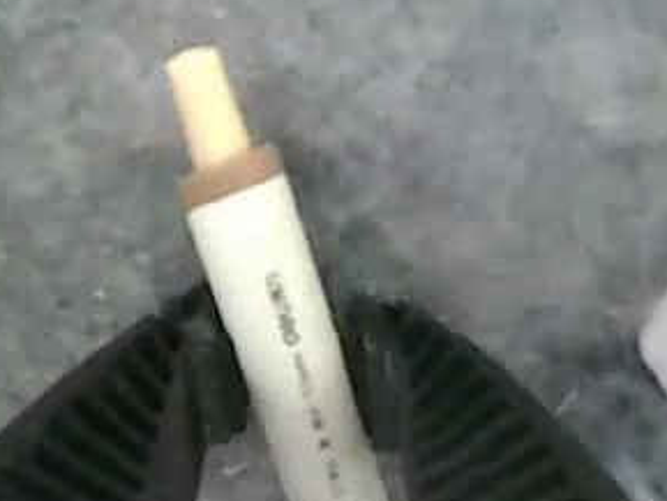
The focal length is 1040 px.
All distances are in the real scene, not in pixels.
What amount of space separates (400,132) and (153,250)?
3.0cm

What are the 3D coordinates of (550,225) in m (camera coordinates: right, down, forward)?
(0.024, -0.003, 0.116)

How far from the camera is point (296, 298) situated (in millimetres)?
107

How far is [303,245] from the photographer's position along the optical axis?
110 millimetres

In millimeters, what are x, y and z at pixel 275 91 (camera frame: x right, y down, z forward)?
(-6, -17, 110)

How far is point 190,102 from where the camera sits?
0.107 metres

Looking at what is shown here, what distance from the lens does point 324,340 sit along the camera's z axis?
110 mm

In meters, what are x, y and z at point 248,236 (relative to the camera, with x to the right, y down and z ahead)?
(-0.009, -0.001, 0.107)

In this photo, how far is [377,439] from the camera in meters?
0.114

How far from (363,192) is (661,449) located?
49 mm

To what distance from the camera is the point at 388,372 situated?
0.109 metres

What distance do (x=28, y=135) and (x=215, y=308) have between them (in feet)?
0.089

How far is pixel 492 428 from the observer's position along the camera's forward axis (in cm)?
10.2

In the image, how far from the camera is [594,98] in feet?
0.365

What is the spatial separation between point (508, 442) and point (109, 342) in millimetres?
44

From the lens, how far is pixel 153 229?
115 millimetres
